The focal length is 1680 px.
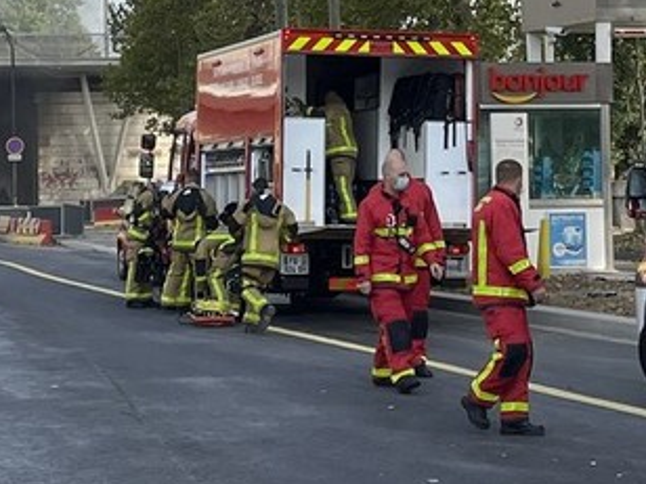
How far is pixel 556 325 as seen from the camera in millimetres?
18782

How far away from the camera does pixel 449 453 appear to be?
9589mm

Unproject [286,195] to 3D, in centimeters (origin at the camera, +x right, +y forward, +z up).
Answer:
(-40, 1840, 51)

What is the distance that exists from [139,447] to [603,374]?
4999 mm

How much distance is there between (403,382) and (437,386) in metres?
0.64

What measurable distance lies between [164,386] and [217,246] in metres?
5.59

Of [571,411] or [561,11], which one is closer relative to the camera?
[571,411]

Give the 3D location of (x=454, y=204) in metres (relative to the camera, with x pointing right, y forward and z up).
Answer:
(1.46, 18.64, 0.42)

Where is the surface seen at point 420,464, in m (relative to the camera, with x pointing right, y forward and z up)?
(0.54, 9.24, -1.22)

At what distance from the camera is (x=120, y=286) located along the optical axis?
26.4m

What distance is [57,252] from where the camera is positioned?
138 ft

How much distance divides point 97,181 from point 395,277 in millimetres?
55616

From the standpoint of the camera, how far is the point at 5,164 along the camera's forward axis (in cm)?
7667

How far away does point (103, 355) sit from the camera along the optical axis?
1529cm

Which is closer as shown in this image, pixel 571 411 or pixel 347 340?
pixel 571 411

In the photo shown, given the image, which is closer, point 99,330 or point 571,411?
point 571,411

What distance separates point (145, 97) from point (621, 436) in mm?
41146

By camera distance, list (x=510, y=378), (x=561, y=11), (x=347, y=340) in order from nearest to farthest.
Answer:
(x=510, y=378), (x=347, y=340), (x=561, y=11)

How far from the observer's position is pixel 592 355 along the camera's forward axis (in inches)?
600

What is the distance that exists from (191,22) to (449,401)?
35582 mm

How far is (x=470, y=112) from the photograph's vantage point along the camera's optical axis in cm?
1866

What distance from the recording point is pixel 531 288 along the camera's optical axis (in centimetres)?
1030

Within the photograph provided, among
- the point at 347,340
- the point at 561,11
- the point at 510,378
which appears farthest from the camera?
the point at 561,11
